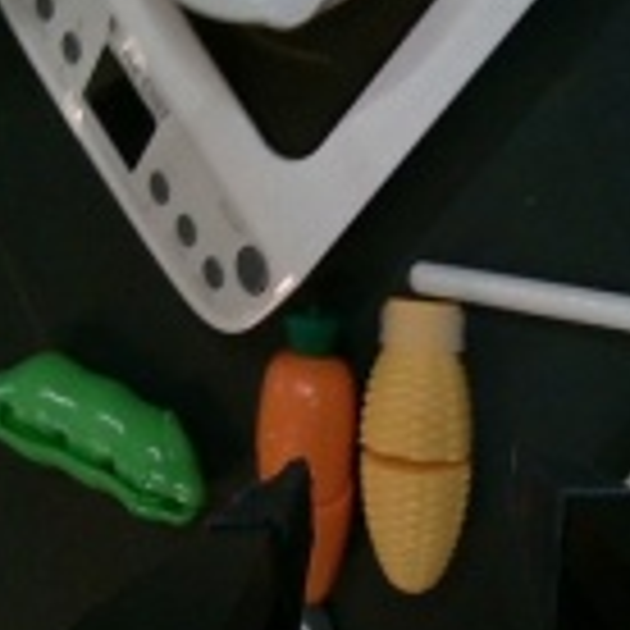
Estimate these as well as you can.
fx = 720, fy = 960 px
camera-nearest of the green pea pod at column 89, row 435 and point column 568, row 353 = point column 568, row 353
camera-nearest of the white scale at column 271, row 116 and point column 394, row 75 = point column 394, row 75
the corn at column 417, row 449 distance from lens (cm) = 25
the orange carrot at column 308, row 413 z-depth (cm) = 26
point column 349, row 467 distance from lens (cm) = 27
farther one between point column 308, row 408 and point column 75, row 408 = point column 75, row 408
depth to point column 463, row 11 (cm) = 23
